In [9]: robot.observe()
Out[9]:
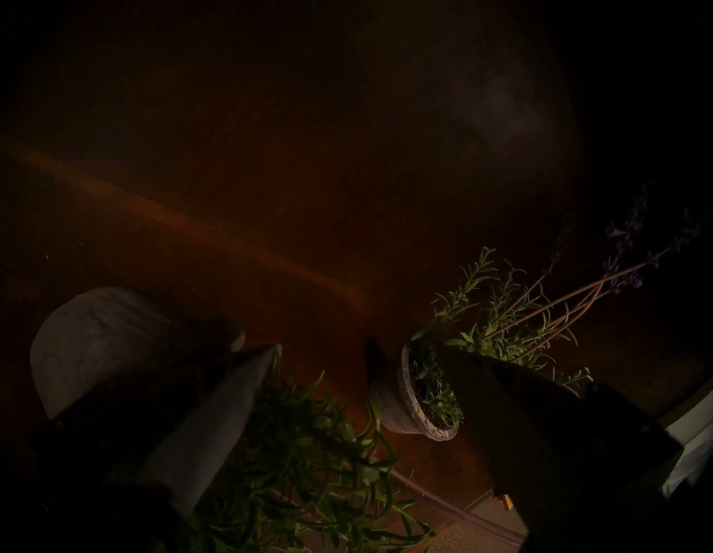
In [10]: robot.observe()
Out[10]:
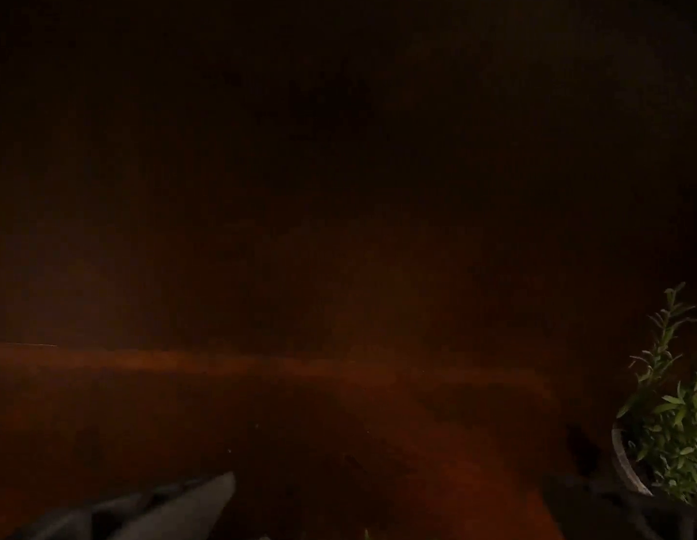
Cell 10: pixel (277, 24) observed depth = 9.0 in
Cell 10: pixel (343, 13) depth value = 9.1 in
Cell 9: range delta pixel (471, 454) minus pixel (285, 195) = 4.7 in
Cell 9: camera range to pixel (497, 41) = 6.2 in
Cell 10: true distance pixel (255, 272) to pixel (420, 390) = 6.8 in
